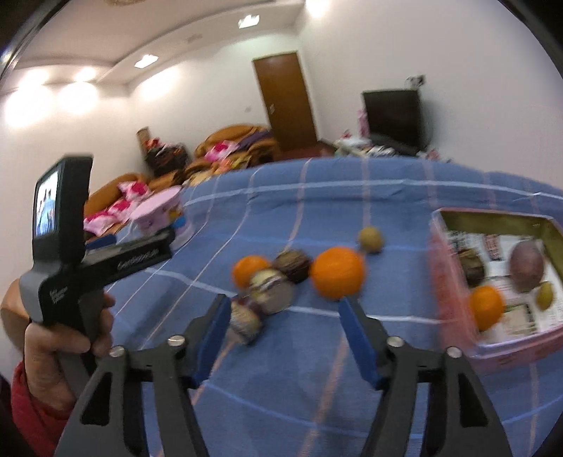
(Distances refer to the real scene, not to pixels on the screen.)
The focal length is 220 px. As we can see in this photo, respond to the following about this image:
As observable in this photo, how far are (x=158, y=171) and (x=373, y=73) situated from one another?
3.766 metres

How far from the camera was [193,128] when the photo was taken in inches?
140.34

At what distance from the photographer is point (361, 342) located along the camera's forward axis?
0.078 metres

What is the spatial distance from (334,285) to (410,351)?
102 millimetres

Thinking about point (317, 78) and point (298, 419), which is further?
point (317, 78)

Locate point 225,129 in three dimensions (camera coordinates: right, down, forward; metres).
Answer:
(-1.057, -2.046, 3.458)

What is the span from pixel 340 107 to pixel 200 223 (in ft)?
10.006

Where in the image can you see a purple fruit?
(526, 269)

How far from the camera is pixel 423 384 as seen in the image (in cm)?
9.8

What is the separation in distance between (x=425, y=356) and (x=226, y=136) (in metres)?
4.017

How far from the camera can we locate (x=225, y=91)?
329.2 centimetres

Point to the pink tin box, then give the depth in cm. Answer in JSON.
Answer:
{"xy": [454, 281], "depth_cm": 11.5}

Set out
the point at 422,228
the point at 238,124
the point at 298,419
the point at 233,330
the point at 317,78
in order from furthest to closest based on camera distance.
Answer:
the point at 238,124 > the point at 317,78 > the point at 422,228 > the point at 233,330 > the point at 298,419

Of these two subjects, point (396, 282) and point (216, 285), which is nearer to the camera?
point (396, 282)

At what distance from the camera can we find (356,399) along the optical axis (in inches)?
4.19

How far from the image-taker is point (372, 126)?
5.427ft

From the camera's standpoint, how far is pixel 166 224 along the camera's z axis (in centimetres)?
29.9

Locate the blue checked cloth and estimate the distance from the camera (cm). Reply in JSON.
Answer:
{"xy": [298, 217], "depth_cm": 28.8}

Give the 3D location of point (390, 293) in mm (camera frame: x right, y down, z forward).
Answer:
(93, 45, 169)

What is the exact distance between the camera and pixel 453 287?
0.378 ft

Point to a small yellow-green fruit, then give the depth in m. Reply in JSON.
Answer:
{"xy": [369, 238], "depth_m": 0.209}
